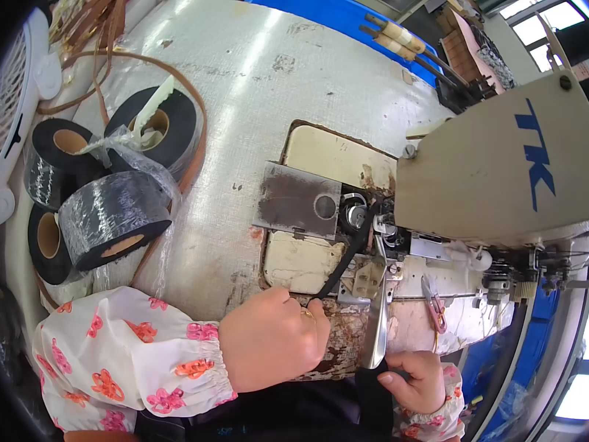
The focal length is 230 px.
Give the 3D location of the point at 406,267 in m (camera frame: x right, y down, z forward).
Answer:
(0.139, 0.059, 0.253)

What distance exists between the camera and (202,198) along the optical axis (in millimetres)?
197

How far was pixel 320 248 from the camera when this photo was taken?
224 mm

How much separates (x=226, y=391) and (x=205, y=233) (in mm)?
135

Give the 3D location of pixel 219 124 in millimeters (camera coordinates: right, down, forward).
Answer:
(-77, -96, 205)

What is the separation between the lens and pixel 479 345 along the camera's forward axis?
1.09m

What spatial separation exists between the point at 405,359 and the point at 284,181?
0.707ft

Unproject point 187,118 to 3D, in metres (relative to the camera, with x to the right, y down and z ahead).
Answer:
(-0.090, -0.084, 0.158)

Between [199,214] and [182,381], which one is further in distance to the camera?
[199,214]

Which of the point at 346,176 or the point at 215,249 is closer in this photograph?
the point at 215,249

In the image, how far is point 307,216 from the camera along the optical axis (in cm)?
22.3

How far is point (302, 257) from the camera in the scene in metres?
0.22

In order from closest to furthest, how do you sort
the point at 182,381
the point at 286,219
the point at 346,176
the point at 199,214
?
the point at 182,381
the point at 199,214
the point at 286,219
the point at 346,176

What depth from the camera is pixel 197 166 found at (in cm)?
19.0

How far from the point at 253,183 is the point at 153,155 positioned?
9.7cm

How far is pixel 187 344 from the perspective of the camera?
0.392 ft

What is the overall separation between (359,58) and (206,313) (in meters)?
0.39

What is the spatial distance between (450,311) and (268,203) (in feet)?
1.09

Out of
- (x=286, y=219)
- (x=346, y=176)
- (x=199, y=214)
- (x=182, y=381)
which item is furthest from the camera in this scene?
(x=346, y=176)

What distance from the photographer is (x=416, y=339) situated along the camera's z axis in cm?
25.3

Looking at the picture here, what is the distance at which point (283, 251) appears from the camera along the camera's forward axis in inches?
8.38

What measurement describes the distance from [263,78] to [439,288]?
0.37 meters
